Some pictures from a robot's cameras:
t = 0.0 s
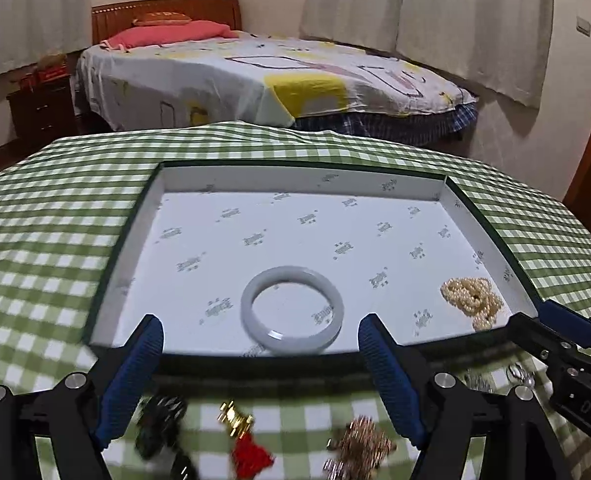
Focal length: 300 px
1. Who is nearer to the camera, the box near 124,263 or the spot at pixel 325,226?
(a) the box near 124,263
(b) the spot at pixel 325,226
(a)
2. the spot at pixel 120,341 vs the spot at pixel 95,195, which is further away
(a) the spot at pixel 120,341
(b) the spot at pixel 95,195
(b)
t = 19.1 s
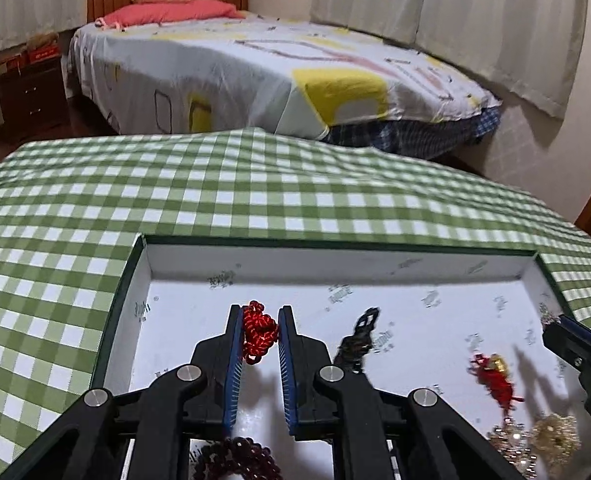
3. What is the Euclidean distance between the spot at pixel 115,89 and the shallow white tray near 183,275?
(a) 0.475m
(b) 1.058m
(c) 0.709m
(b)
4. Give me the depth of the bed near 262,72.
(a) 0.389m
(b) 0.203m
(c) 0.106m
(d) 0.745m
(a)
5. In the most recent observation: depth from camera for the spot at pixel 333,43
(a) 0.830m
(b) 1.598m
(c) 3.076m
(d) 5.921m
(a)
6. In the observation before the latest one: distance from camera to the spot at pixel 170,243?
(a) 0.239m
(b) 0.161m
(a)
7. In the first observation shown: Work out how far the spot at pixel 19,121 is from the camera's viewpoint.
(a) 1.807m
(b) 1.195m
(b)
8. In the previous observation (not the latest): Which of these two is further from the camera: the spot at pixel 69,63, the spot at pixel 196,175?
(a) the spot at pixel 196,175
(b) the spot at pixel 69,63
(b)
